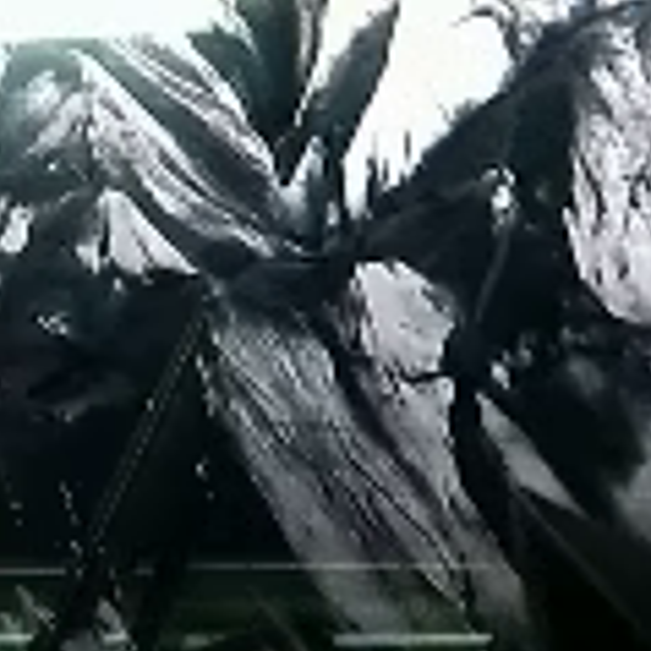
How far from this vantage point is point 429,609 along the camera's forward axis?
371 mm

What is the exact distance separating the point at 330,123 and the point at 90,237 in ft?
0.235

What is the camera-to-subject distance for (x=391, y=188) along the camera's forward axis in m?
0.313

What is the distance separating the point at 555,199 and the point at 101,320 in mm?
123

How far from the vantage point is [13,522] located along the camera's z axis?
0.375 m

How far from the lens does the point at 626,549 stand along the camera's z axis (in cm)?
14.6

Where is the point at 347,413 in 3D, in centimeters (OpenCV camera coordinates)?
(0.6, 2.4, 34.4)

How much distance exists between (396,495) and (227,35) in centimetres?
13.6

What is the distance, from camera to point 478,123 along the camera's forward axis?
0.993 feet

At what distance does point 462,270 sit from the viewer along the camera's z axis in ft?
1.052

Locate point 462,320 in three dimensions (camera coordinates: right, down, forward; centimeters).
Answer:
(3.5, -0.1, 32.7)

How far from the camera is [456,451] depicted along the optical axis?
34.5 cm

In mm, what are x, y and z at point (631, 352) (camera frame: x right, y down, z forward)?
(77, 7, 326)

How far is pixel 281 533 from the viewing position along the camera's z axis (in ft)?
1.199

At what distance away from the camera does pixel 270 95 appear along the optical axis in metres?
0.305

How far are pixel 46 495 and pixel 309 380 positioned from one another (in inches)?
3.58

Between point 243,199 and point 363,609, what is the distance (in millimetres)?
133

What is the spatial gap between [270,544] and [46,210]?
118 millimetres
